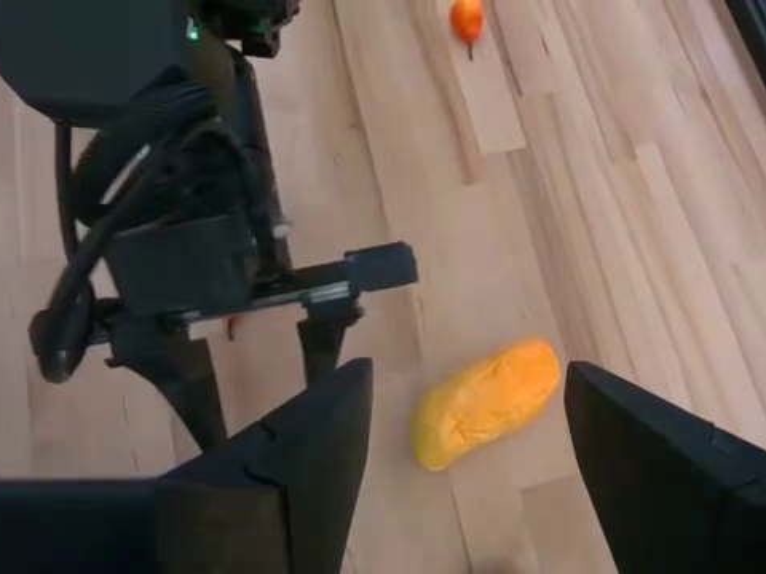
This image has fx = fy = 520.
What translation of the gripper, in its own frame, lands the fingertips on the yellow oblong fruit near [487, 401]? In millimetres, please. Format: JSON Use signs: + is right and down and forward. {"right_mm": 26, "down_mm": 134, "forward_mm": 200}
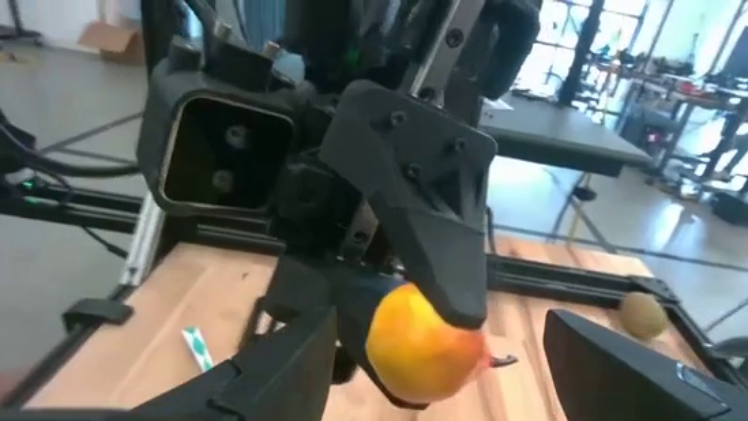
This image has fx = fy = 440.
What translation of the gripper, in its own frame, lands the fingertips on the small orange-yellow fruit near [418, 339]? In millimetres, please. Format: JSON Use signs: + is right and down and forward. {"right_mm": -8, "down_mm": 3, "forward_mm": -3}
